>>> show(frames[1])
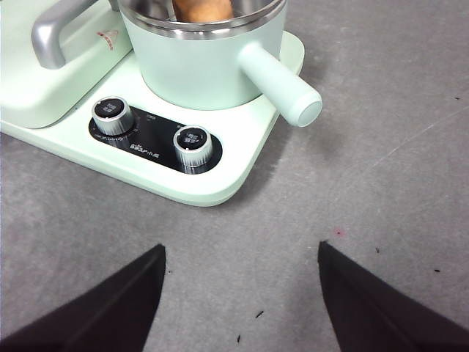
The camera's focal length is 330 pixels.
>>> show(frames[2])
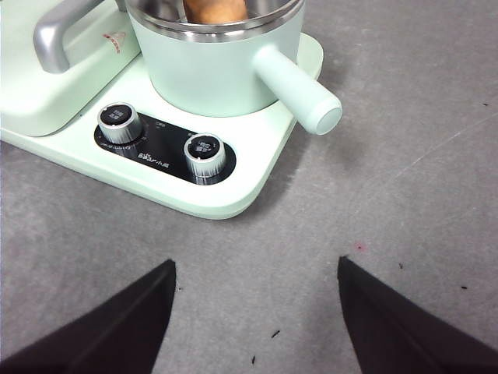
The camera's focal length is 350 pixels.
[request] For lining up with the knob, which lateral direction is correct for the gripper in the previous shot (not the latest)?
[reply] left
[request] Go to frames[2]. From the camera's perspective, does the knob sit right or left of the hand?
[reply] left
